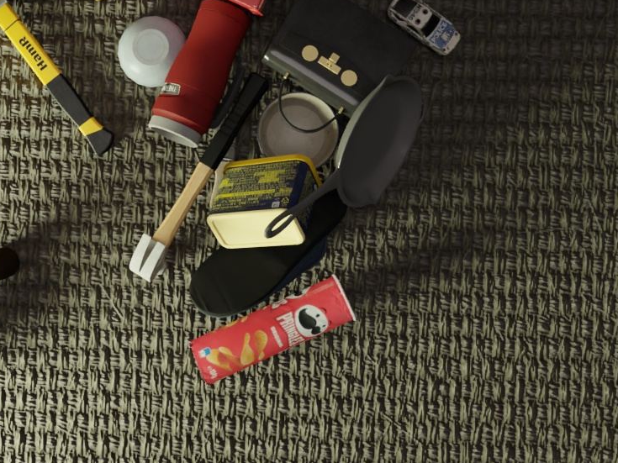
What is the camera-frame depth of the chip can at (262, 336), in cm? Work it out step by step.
Edge pixels: (196, 363), (346, 296)
Actual size parallel to the image plane ≈ 23.6 cm
Size in the image = √((346 − 196)² + (363 − 296)²) = 164 px
Focal length ≈ 770 px
Distance = focal length × actual size ÷ size in the image = 770 × 23.6 ÷ 164 = 110.8 cm
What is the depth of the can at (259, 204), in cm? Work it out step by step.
Edge pixels: (208, 210), (311, 210)
Actual size parallel to the image plane ≈ 14.0 cm
Size in the image = 311 − 208 = 103 px
Distance = focal length × actual size ÷ size in the image = 770 × 14.0 ÷ 103 = 104.7 cm
